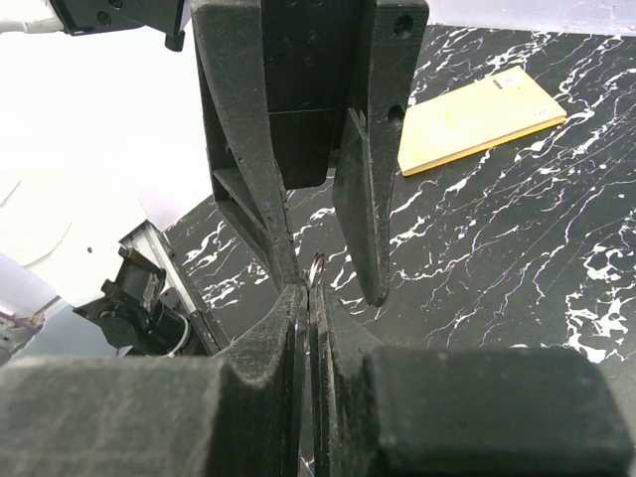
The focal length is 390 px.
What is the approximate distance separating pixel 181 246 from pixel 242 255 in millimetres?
145

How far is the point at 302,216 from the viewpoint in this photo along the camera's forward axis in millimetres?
583

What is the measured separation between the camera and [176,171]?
73.4 centimetres

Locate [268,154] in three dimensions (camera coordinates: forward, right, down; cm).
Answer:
(14.6, -1.9, -3.3)

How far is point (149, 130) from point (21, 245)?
0.39 meters

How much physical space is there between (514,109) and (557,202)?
6.91 inches

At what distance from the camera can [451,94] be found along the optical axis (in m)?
0.61

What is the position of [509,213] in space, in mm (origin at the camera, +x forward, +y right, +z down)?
(441, 216, -33)

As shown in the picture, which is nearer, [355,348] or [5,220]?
[355,348]

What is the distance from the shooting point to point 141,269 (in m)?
0.43

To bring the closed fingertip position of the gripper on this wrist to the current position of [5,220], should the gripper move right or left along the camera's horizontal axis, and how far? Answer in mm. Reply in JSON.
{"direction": "left", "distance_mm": 259}

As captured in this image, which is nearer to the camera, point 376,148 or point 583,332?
point 376,148

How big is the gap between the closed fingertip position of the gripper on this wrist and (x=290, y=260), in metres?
0.01

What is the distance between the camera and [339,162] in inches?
7.43

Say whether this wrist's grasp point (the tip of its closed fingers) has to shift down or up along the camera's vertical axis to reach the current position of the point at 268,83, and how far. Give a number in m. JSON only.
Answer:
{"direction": "up", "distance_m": 0.081}

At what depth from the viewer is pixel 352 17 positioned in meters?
0.15

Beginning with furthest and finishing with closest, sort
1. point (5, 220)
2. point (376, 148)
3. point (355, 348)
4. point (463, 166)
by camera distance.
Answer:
point (463, 166), point (5, 220), point (376, 148), point (355, 348)

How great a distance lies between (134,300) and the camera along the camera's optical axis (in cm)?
41.2

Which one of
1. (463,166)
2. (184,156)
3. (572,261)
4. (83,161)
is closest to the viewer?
(572,261)

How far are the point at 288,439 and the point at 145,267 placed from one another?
0.40 m

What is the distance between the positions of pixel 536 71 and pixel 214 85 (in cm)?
62.1

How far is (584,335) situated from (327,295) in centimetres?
30.7

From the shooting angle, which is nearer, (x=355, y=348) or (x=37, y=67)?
(x=355, y=348)

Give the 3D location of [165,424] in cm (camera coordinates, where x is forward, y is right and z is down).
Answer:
(3.0, -1.2, 1.4)

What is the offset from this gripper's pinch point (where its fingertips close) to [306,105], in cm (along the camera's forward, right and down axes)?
(2.2, 0.3, -7.7)

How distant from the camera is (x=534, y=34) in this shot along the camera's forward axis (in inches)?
25.75

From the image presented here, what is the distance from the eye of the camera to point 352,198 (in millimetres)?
177
